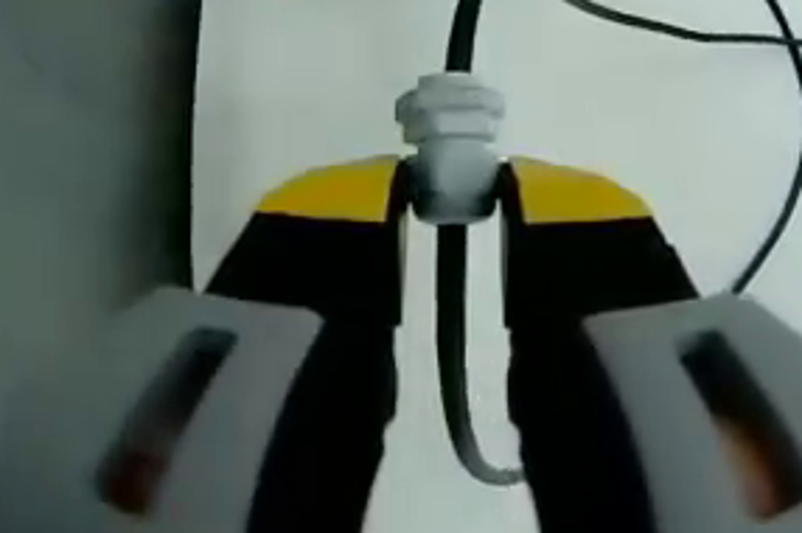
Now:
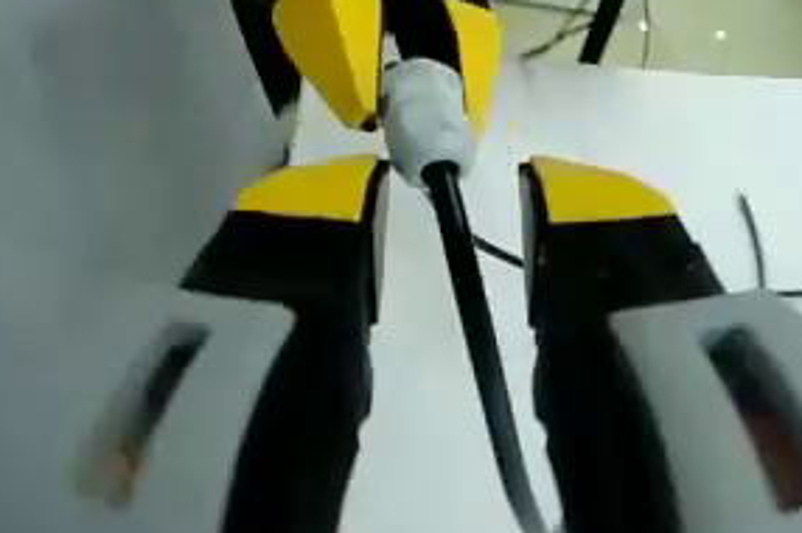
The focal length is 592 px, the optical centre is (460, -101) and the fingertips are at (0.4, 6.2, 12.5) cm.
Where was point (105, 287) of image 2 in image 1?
[10, 112]
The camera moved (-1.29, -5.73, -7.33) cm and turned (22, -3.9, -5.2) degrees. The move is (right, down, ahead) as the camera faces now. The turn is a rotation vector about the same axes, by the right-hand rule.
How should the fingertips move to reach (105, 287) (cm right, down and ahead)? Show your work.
Same point in image 1: (10, 112)
Lens distortion: too large to triangulate
Depth ≈ 21.3 cm
Right of the camera ≈ -18.2 cm
Down from the camera ≈ 19.9 cm
From the fingertips = (right, down, depth) − fingertips = (-18.2, 19.9, 21.3) − (0.4, 6.2, 12.5) = (-18.6, 13.7, 8.8) cm
Between the fingers? no
